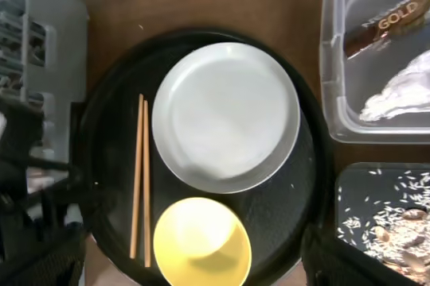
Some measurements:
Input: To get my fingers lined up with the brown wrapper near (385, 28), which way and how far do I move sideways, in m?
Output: 0.185 m to the right
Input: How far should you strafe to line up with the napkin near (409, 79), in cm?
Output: 20.6 cm to the right
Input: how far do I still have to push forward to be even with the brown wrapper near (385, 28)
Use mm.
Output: 199 mm
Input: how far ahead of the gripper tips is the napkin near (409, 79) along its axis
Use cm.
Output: 17.6 cm
